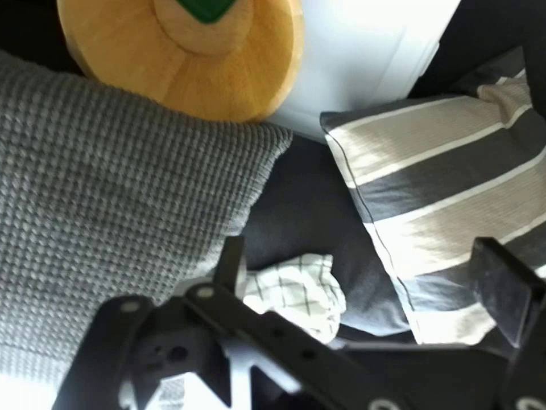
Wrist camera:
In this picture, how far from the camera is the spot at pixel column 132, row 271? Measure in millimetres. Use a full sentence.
Looking through the camera, the spot at pixel column 132, row 271 is about 562 millimetres away.
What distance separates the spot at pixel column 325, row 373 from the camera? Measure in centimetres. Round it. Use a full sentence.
From the viewpoint of this photo, the spot at pixel column 325, row 373 is 8 centimetres away.
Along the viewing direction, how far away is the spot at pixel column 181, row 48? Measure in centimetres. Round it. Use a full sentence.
The spot at pixel column 181, row 48 appears at a camera distance of 71 centimetres.
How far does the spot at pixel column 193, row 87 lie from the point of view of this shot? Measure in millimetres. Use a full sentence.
The distance between the lens and the spot at pixel column 193, row 87 is 685 millimetres.
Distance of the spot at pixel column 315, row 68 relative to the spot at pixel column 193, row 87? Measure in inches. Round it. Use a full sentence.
The actual distance between the spot at pixel column 193, row 87 and the spot at pixel column 315, row 68 is close to 8 inches.
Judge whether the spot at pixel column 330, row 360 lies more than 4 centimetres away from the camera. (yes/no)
Yes
